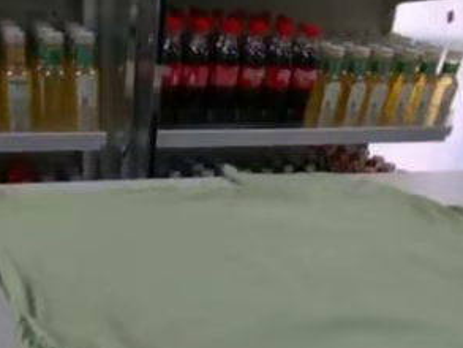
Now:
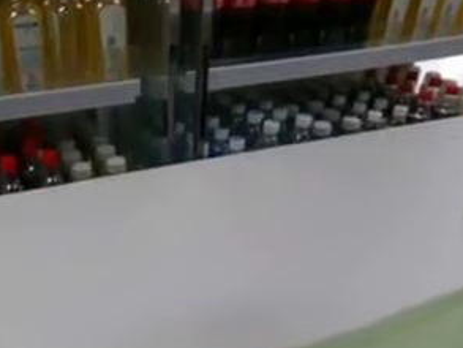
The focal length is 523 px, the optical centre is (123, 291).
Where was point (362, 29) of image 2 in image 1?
[298, 113]
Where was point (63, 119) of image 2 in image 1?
[49, 159]
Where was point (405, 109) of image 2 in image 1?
hidden
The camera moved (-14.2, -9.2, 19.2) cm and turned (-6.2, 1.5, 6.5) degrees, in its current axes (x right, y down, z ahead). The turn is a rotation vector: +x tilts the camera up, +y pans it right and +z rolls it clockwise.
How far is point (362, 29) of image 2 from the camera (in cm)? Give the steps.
In image 1: (298, 113)
Lens distortion: small
Without the rotation = (298, 113) rotated by (6.2, -1.5, -6.5) degrees = (265, 30)
Parallax in x = 265 − 362 = -97 px
Pixels from centre = 265 − 123 = 142 px
Depth = (focal length × move right − pixels from centre × move ahead) ÷ parallax = (523 × (-14.2) − 142 × 19.2) ÷ (-97) = (-7426.6 − 2726.4) ÷ (-97) = -10153 ÷ (-97) = 104.7 cm
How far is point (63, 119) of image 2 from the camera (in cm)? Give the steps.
In image 1: (49, 159)
Lens distortion: small
Without the rotation = (49, 159) rotated by (6.2, -1.5, -6.5) degrees = (14, 107)
Parallax in x = 14 − 63 = -49 px
Pixels from centre = 14 − 123 = -109 px
Depth = (focal length × move right − pixels from centre × move ahead) ÷ parallax = (523 × (-14.2) − (-109) × 19.2) ÷ (-49) = (-7426.6 − (-2092.8)) ÷ (-49) = -5333.8 ÷ (-49) = 108.9 cm
